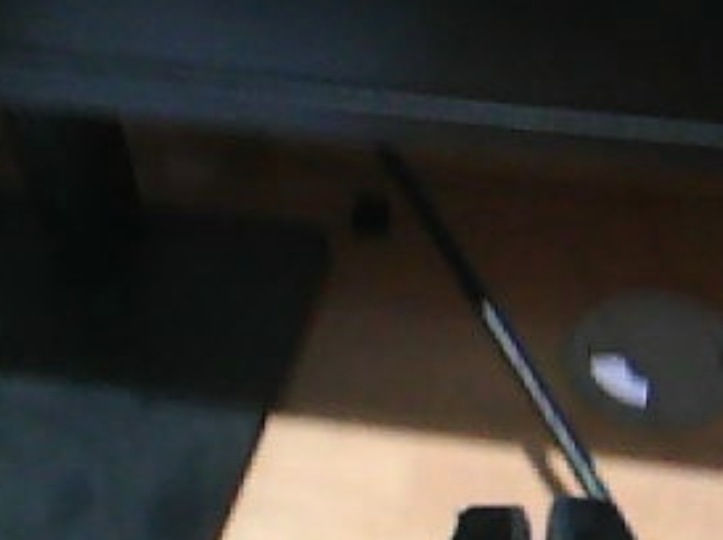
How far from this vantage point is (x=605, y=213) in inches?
21.37

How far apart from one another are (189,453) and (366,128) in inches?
6.52

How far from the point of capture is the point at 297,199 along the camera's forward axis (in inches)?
22.11

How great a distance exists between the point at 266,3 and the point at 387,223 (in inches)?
8.96

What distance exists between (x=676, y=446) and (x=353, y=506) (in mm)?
113

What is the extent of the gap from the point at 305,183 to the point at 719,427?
0.692 feet

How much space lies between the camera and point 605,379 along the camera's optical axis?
0.471 m

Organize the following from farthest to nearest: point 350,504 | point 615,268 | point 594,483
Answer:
point 615,268 > point 350,504 > point 594,483

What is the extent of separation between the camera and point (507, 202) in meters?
0.551

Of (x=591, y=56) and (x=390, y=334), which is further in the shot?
(x=390, y=334)

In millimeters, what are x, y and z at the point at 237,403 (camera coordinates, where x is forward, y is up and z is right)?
(470, -47, -43)

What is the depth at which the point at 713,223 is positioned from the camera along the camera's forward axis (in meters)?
0.533

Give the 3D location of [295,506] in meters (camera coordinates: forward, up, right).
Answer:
(0.439, -0.078, -0.021)

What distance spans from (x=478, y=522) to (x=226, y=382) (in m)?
0.374

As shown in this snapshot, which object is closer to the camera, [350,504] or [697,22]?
[697,22]

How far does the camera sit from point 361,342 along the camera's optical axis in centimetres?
49.4

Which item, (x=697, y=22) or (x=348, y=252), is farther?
(x=348, y=252)

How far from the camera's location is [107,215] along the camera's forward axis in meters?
0.516

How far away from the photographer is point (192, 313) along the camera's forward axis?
19.92 inches

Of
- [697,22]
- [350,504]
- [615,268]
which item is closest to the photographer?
[697,22]

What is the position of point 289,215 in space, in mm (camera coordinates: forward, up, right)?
(554, 23, -29)

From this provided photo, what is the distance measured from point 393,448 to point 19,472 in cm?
12.3

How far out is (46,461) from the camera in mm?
459
